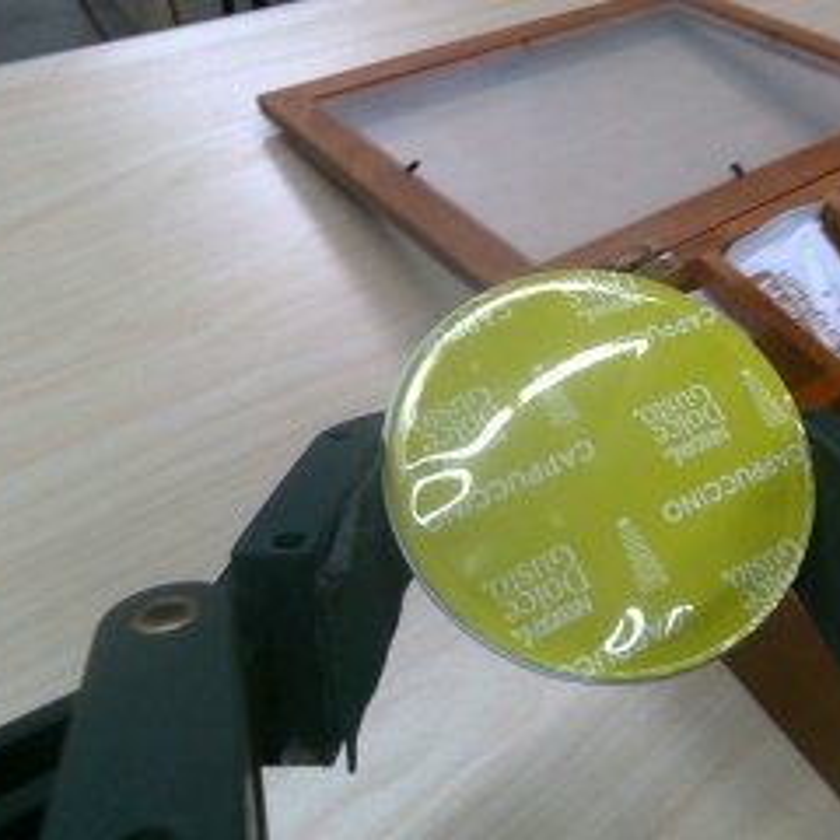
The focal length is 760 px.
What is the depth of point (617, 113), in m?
0.372
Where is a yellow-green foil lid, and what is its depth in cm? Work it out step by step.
Pixel: (600, 470)
Edges: (386, 476), (810, 476)
Apparent span = 810 - 386 = 424 px
Physical span ≈ 5.1 cm
Depth = focal length * physical span / apparent span = 760 * 5.1 / 424 = 9.1 cm
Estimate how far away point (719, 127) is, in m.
0.378
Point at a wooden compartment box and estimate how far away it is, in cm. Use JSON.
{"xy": [547, 159], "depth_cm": 34.4}
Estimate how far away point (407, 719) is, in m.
0.200
